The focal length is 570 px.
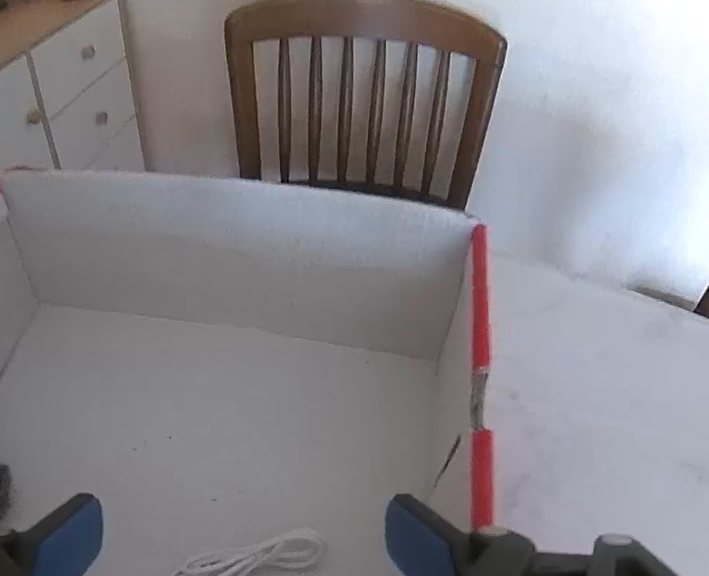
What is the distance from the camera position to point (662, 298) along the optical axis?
119.7 cm

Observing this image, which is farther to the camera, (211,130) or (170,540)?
(211,130)

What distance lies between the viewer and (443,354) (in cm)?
33.2

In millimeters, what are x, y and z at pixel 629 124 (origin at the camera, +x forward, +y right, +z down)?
(958, 522, -314)

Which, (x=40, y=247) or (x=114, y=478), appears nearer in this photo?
(x=114, y=478)

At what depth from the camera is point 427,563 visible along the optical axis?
0.103 meters

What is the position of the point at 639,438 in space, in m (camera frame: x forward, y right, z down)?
(0.331, 0.189, 0.089)

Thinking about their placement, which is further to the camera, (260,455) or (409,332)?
(409,332)

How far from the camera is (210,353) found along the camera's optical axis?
0.340 metres

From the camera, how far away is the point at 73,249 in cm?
32.0

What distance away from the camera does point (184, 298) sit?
34.1 centimetres

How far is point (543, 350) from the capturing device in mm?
374

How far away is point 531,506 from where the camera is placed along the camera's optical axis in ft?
0.952

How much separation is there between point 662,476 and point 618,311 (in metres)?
0.138

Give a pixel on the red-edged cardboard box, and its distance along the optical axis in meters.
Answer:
[245,259], 0.315 meters

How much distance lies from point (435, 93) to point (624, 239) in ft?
1.675

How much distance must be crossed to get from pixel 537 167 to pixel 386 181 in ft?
0.975

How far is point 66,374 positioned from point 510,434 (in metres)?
0.271
